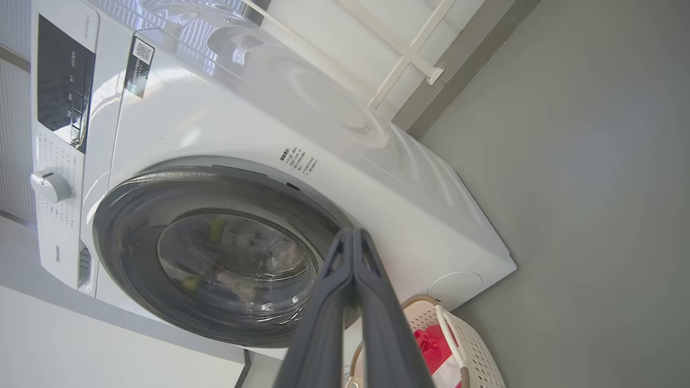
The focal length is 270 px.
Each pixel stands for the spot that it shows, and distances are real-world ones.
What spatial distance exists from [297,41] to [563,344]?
1019 millimetres

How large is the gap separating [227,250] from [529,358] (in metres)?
0.53

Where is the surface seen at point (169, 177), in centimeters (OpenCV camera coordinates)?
(-21.6, -1.9, 32.7)

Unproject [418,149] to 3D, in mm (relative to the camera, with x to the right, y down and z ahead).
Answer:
(168, -97, 590)

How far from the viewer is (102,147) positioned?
1.138ft

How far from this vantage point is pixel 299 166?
1.142 ft

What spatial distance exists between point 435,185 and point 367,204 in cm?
17.2

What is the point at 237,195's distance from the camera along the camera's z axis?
34.0cm

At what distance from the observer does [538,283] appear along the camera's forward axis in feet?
1.42

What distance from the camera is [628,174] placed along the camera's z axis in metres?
0.39

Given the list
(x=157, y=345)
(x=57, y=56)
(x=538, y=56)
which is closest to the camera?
(x=57, y=56)

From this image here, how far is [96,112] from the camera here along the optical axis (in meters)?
0.32

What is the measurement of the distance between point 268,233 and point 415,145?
1.239ft

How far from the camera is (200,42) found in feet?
1.11

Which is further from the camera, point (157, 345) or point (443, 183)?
point (157, 345)

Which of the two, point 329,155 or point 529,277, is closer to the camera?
point 329,155

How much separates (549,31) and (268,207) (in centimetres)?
90.2

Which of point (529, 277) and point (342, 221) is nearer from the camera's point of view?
point (342, 221)

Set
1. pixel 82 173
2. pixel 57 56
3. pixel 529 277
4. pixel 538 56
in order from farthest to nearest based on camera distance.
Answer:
pixel 538 56
pixel 529 277
pixel 82 173
pixel 57 56

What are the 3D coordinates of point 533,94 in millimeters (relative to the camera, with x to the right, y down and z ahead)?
(482, -248, 655)

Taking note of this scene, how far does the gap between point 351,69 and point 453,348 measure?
899 mm

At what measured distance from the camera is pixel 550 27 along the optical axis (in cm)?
71.5

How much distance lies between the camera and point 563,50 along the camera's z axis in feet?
2.09
